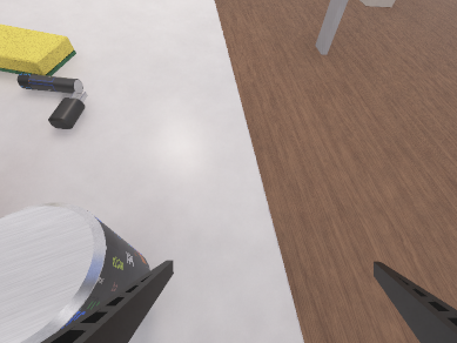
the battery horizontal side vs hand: Left.
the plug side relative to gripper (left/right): Left.
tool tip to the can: 11.6 cm.
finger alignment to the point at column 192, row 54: Left: 14.6 cm; up: 24.1 cm.
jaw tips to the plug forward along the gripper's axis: 15.2 cm.
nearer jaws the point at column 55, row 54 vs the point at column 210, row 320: The point at column 210, row 320.
